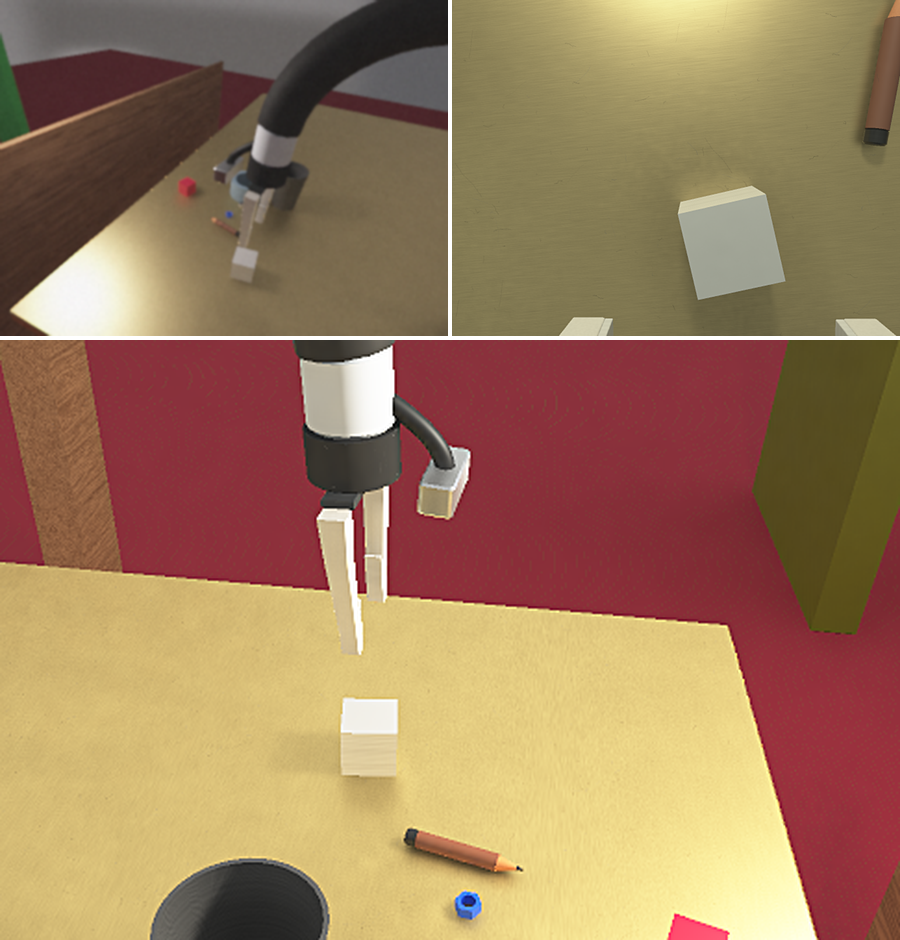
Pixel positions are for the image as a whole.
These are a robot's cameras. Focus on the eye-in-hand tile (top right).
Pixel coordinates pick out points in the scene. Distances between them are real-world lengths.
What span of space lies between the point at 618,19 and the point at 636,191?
0.10 meters

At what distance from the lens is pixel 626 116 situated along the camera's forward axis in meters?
0.23

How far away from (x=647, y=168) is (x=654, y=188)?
13 millimetres

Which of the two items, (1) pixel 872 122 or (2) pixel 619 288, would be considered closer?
(1) pixel 872 122

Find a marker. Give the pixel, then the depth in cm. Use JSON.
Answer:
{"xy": [885, 82], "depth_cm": 21.0}

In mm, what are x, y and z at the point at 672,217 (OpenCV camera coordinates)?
(-2, 30, 231)

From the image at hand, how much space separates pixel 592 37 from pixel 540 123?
6.0 centimetres

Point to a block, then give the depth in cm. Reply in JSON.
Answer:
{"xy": [730, 242], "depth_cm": 18.6}

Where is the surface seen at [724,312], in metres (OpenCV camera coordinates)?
(0.030, 0.088, 0.232)

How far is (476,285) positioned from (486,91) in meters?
0.12

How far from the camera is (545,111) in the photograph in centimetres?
23.1

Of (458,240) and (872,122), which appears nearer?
(872,122)

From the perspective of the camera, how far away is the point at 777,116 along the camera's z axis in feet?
0.74

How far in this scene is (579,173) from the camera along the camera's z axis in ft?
0.76

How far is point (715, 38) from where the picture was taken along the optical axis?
225mm

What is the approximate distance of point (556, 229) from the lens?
23.4 cm

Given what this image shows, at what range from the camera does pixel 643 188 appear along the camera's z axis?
23.1 centimetres

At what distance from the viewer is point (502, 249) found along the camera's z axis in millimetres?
236
